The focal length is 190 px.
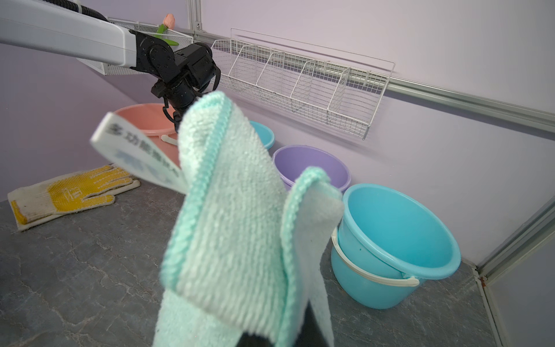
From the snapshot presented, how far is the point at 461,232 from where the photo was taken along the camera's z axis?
568 millimetres

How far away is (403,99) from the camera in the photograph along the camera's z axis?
0.537 meters

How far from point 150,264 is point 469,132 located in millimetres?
817

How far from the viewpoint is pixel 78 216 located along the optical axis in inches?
19.33

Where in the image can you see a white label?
(134, 153)

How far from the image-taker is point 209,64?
1.302ft

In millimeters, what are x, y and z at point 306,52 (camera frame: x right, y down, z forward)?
(87, -340, 610)

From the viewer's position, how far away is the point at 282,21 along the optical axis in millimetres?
609

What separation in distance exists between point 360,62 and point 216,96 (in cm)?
60.2

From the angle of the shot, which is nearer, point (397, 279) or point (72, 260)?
point (397, 279)

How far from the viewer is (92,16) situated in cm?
27.1

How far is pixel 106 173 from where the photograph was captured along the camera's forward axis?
0.603 meters

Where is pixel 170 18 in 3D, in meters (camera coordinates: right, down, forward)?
(-0.400, -0.517, 0.717)

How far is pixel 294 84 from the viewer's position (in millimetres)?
668

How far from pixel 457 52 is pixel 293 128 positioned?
0.465 meters

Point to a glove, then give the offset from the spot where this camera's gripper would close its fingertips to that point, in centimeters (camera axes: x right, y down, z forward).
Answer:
(69, 192), offset (-57.3, 0.8, 43.4)

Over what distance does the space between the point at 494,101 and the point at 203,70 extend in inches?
25.40

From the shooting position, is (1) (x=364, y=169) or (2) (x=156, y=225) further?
(1) (x=364, y=169)

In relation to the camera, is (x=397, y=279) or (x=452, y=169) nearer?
(x=397, y=279)
